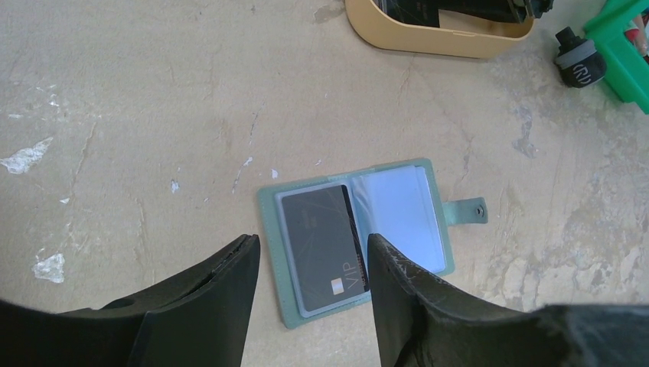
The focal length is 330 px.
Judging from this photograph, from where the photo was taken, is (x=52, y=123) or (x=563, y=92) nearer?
(x=52, y=123)

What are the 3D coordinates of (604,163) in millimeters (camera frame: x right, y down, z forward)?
(330, -28, 390)

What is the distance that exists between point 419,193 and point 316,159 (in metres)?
0.09

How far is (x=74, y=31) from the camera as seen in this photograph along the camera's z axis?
0.22 meters

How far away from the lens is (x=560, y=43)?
0.37 metres

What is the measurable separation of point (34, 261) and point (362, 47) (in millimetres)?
287

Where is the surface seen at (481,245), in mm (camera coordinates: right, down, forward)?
(145, 55, 311)

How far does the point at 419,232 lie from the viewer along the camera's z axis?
0.28 m

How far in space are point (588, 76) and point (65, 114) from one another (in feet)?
1.59

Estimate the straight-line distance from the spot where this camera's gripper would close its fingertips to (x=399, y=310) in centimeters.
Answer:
6.8

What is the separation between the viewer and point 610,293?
36.2 cm

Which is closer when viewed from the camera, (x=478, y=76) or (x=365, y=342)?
(x=365, y=342)

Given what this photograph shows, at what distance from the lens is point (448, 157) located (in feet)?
1.02

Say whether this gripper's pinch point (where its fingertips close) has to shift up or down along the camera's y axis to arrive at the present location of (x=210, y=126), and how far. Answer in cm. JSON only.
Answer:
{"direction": "up", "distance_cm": 6.9}

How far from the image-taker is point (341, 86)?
0.28 m

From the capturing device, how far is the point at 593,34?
1.254ft

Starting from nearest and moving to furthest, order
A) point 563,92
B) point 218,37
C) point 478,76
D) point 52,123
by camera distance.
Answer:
point 52,123
point 218,37
point 478,76
point 563,92

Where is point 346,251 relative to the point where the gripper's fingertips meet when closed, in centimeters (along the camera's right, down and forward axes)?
(2.1, 2.5, 10.5)

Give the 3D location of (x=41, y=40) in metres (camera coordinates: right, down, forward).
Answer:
(-0.188, -0.096, 0.213)

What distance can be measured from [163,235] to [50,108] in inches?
4.24

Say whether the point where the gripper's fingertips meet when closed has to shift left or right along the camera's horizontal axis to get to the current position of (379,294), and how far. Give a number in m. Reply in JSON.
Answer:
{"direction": "right", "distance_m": 0.025}

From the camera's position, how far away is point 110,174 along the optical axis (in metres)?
0.22

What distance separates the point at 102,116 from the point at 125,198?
0.06 metres

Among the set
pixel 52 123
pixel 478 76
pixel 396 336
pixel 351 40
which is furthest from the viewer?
pixel 478 76

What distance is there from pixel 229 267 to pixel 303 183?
6.39 inches

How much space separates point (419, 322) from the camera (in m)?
0.07
